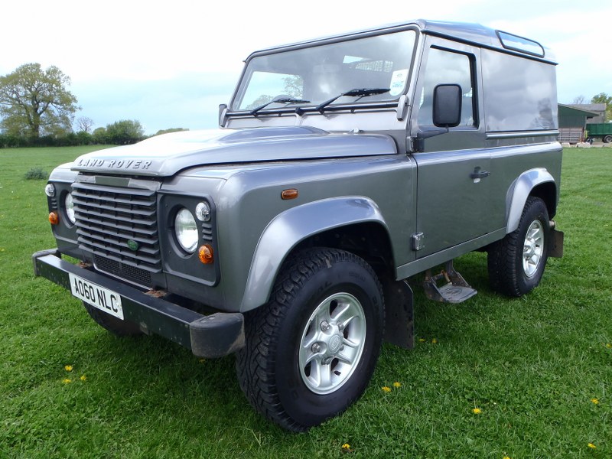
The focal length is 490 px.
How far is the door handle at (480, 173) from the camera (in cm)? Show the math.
Edge pixels: (470, 174), (489, 174)
True size: about 11.4 cm
Apparent size = 489 - 470 = 19 px
Distance from the camera = focal length * true size / apparent size = 490 * 11.4 / 19 = 294.0 cm
